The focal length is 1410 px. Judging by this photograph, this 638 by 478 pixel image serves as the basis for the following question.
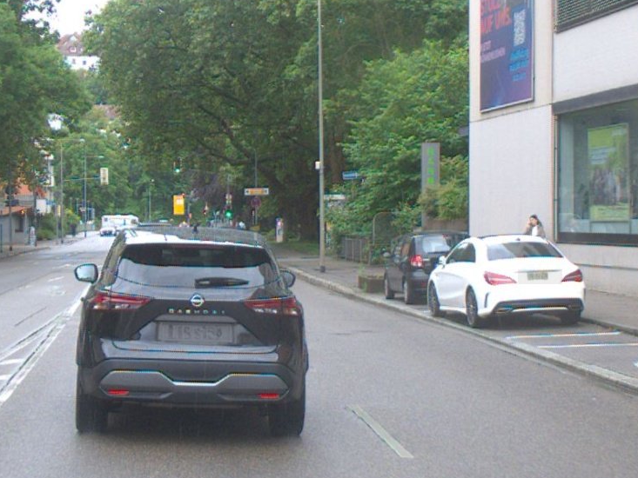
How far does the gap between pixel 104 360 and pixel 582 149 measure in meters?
24.6

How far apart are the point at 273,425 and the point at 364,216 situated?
47.5 metres

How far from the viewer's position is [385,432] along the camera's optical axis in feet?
40.4

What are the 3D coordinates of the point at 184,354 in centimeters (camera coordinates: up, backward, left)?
(-79, -1008, 97)

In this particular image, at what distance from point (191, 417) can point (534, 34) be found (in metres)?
25.4

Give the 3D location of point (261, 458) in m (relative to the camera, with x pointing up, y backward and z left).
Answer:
(-1.56, -10.41, 0.43)

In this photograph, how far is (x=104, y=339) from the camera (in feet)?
32.8

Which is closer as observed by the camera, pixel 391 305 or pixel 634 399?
pixel 634 399

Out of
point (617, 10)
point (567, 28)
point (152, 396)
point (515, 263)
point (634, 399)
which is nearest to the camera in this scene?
point (152, 396)

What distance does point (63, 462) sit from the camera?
33.9 feet

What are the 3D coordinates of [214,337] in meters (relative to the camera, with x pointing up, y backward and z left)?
(-0.68, -10.09, 0.75)

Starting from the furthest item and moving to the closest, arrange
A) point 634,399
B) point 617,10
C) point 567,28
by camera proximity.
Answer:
point 567,28, point 617,10, point 634,399

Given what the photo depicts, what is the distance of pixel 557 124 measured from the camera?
32.7 metres

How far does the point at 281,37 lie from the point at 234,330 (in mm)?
60765

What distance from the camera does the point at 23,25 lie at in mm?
73170

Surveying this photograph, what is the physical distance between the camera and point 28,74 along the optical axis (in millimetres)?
65178

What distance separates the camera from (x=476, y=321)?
75.6 feet

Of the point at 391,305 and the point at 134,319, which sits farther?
the point at 391,305

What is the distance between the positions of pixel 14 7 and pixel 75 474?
210 feet

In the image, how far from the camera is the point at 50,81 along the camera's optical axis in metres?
65.2

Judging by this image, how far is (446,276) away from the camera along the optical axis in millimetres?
24822

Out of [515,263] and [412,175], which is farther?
[412,175]

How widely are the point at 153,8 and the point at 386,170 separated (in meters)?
24.6
